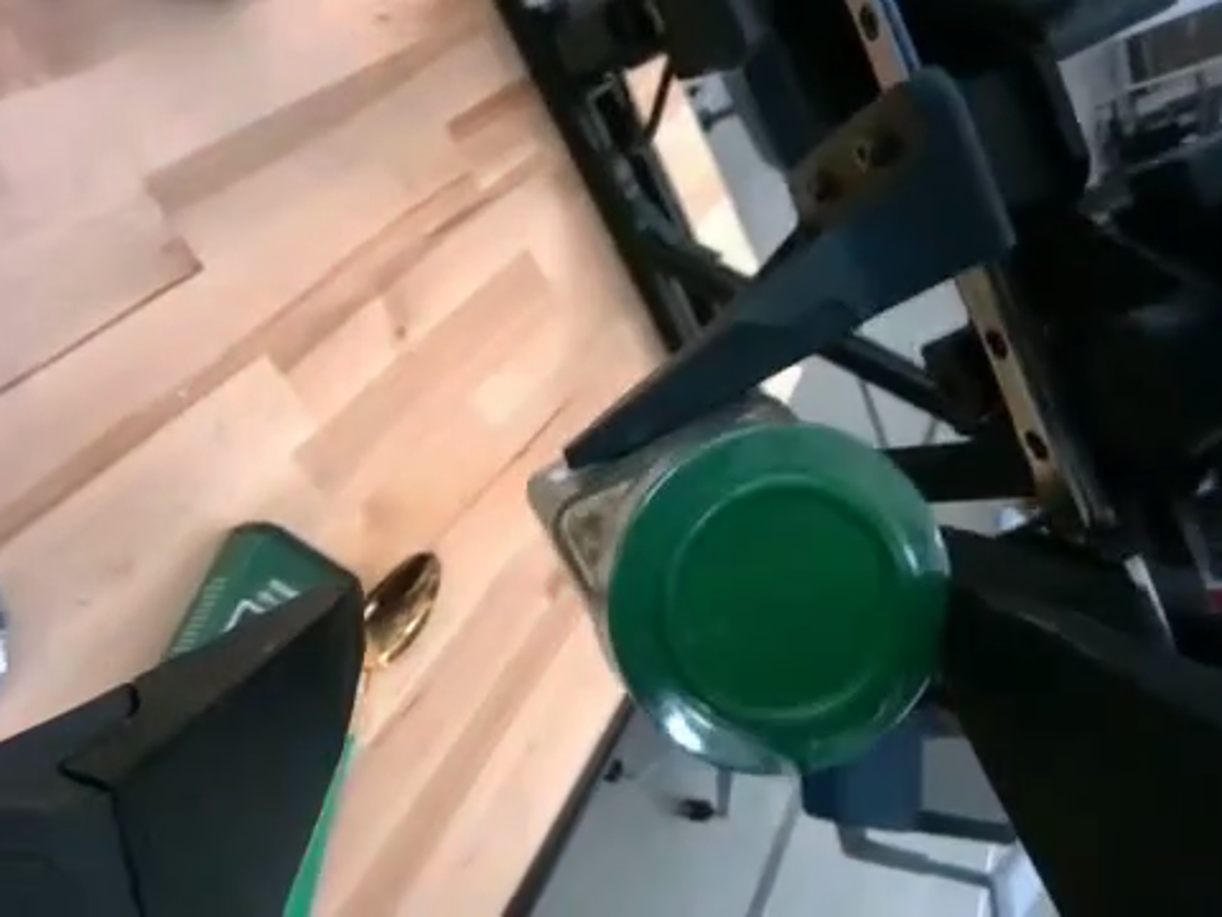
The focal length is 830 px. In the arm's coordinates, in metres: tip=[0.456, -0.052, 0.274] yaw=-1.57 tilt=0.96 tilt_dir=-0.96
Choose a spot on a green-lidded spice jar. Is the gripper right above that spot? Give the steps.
Green-lidded spice jar: at (752, 548)
Going straight down, the gripper lands at: (651, 610)
Offset right in the image ≈ -0.001 m
Offset up in the image ≈ 0.007 m
Image right, in the arm's axes = (cos(yaw), sin(yaw)) = (cos(-1.57), sin(-1.57)) = (0.001, -1.000)
Image up, in the arm's axes = (-sin(yaw), cos(yaw)) = (1.000, 0.001)
Move = offset right × image right + offset up × image up = -0.001 × (0.001, -1.000) + 0.007 × (1.000, 0.001) = (0.007, 0.001) m
Target = tip + move = (0.456, -0.052) + (0.007, 0.001) = (0.463, -0.051) m
Distance to move = √(0.007² + 0.001²) = 0.007 m
Lined up (within 0.02 m)? 0.007 < 0.02, so yes
